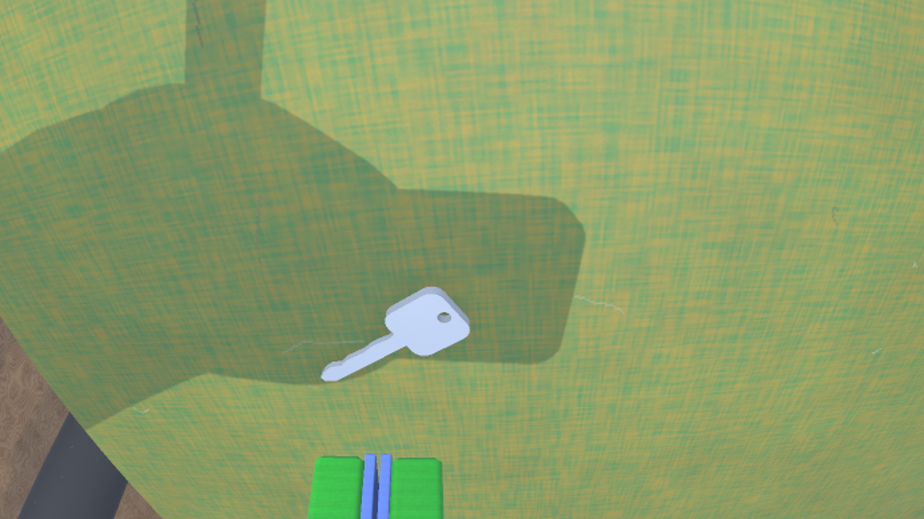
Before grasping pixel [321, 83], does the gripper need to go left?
yes
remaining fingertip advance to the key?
5.2 centimetres
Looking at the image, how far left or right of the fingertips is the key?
right: 0.5 centimetres
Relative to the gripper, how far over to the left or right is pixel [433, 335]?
right: 1.2 centimetres
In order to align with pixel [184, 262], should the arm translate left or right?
left
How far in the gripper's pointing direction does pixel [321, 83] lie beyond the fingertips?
5.5 centimetres
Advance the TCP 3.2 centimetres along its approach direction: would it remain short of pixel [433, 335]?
yes
